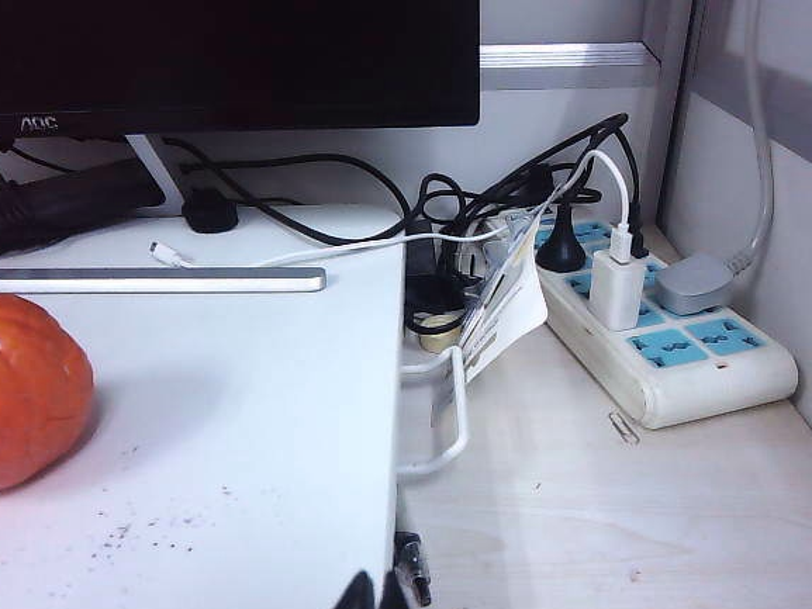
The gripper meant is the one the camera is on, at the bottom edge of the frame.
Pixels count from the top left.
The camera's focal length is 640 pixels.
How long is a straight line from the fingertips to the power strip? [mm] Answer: 323 millimetres
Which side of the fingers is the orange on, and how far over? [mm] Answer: left 140 millimetres
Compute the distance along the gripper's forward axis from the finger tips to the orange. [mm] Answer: 122 millimetres
